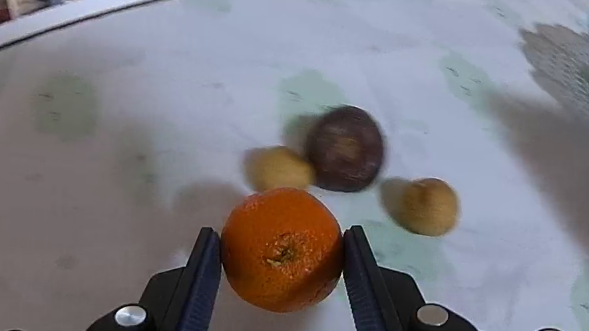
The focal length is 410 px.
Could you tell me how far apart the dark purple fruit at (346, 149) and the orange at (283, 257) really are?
9.3 centimetres.

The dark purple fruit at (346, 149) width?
3.8 centimetres.

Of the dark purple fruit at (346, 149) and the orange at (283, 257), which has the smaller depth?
The orange.

